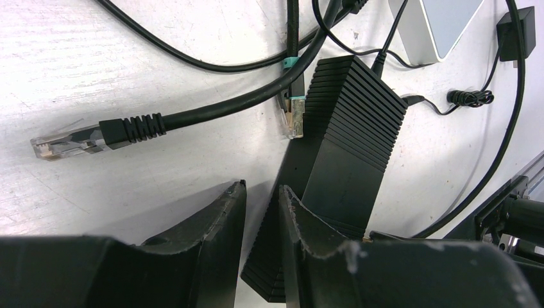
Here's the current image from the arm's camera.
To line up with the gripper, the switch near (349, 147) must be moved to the left in this image.
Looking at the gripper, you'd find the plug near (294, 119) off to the right in this shot.
